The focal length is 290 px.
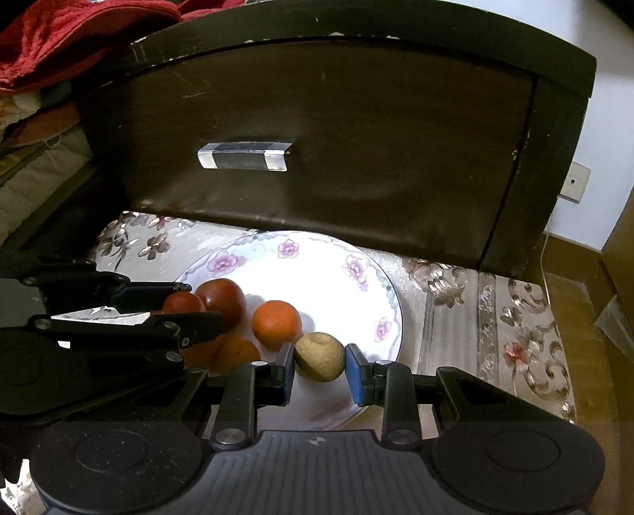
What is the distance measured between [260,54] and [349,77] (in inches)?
2.88

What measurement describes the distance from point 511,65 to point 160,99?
0.31 meters

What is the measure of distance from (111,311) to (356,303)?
24.4 cm

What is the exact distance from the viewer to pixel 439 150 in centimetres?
19.4

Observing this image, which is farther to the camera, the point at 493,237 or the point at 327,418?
the point at 493,237

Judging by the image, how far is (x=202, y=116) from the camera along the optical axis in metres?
0.23

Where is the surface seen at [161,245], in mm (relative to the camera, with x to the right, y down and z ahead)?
(-184, -39, 307)

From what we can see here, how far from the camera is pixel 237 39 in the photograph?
165 millimetres

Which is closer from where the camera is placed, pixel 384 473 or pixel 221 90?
pixel 384 473

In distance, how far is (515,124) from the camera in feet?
0.51

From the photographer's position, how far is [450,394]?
7.2cm

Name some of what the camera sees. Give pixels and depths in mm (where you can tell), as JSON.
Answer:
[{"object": "white floral plate", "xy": [317, 262], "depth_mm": 251}, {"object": "orange", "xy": [276, 322], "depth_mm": 196}, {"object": "small red tomato", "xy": [182, 303], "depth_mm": 160}, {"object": "clear handle", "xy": [243, 155]}, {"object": "tan round fruit", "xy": [321, 357], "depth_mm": 132}]

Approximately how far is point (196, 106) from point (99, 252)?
0.23 metres

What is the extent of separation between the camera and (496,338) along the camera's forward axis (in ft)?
0.68

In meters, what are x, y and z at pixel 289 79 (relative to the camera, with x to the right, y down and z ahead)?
(-0.023, -0.154, 0.187)

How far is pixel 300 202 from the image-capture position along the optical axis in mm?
272

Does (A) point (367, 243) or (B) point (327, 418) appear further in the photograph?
(A) point (367, 243)

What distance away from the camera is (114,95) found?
8.82 inches
